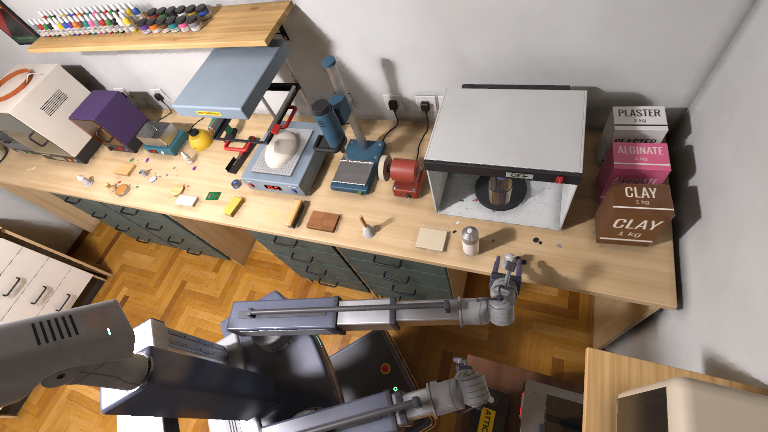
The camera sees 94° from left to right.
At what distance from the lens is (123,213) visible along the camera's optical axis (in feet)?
6.291

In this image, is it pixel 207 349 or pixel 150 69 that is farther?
pixel 150 69

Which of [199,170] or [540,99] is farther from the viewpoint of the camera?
[199,170]

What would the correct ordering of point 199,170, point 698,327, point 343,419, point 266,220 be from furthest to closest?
point 199,170
point 266,220
point 698,327
point 343,419

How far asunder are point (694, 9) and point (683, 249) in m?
0.652

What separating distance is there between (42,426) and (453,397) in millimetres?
2814

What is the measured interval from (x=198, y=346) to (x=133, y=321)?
1901 mm

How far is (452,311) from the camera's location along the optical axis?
90.8 cm

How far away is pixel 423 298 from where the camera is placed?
1.782 m

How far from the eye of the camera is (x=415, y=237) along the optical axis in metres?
1.301

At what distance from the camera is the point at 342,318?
37.78 inches

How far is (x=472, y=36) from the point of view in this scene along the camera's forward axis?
3.838 ft

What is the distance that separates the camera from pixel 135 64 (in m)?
1.831

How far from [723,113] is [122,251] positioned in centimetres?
353.3

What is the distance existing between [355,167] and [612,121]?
0.916 meters

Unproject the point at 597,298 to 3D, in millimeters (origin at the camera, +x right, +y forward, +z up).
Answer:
(1065, 1792, -412)

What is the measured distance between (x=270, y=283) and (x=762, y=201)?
226.8 centimetres

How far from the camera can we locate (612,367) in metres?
0.704

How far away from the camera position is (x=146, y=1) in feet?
4.741

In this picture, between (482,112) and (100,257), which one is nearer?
(482,112)

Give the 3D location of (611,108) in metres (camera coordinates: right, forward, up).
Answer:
(0.792, 1.251, 0.374)

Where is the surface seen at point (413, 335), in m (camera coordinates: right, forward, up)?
(0.162, 1.971, -0.656)

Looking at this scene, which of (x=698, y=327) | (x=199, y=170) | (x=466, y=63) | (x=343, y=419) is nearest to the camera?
(x=343, y=419)
